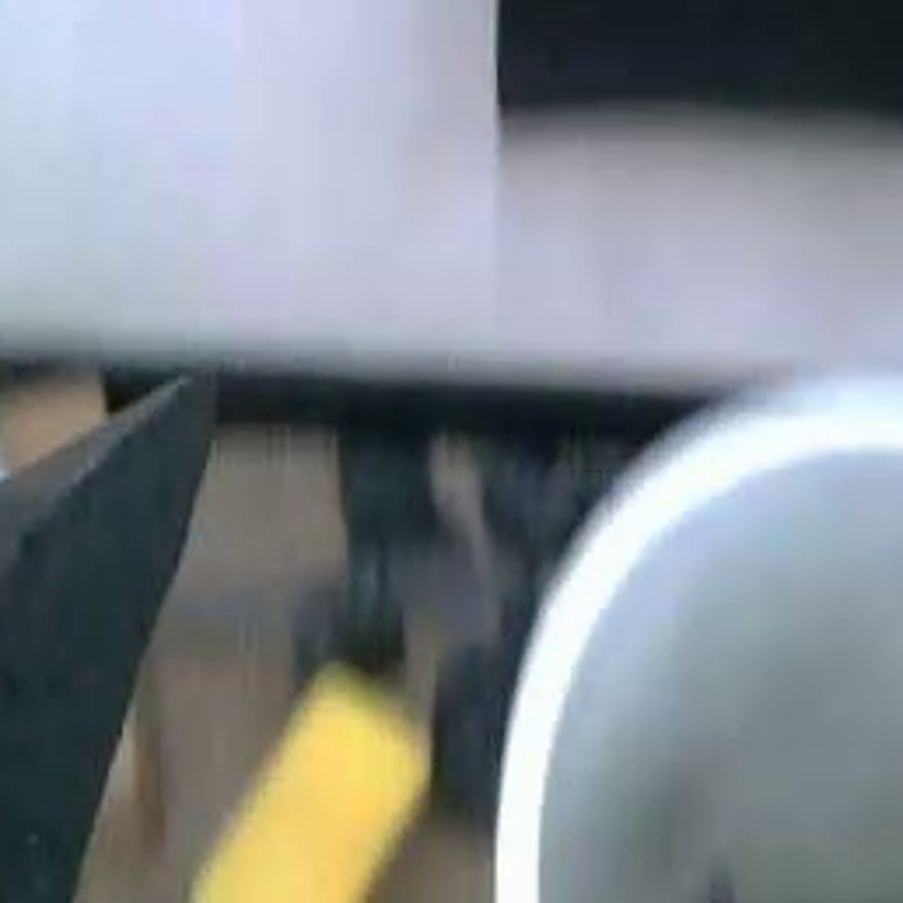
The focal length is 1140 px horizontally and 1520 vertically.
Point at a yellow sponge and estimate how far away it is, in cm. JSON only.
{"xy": [278, 894], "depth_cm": 51.9}
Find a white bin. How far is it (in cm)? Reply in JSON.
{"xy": [855, 673], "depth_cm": 43.1}
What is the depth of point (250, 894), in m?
0.518
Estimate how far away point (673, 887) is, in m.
0.456
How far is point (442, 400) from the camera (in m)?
0.675
